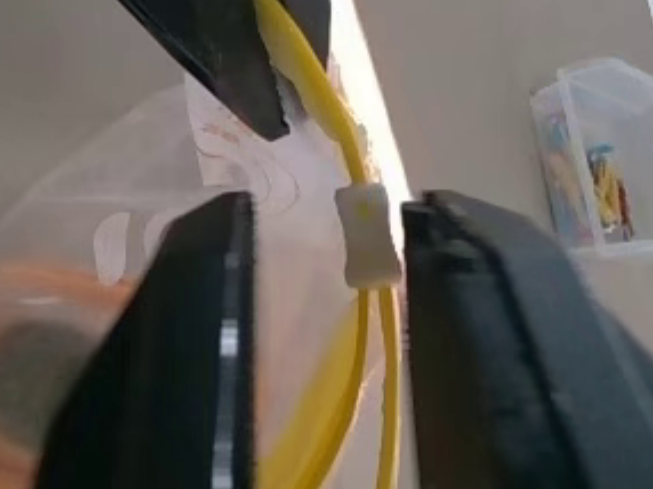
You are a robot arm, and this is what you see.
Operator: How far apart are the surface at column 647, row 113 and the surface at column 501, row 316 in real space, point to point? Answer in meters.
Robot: 0.50 m
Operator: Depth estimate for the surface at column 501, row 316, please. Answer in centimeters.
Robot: 7 cm
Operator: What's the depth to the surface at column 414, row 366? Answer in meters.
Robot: 0.09 m
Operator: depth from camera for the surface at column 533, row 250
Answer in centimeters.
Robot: 8 cm
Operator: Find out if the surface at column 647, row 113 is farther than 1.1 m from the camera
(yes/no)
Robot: no
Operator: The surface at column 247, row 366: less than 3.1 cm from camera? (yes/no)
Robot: no
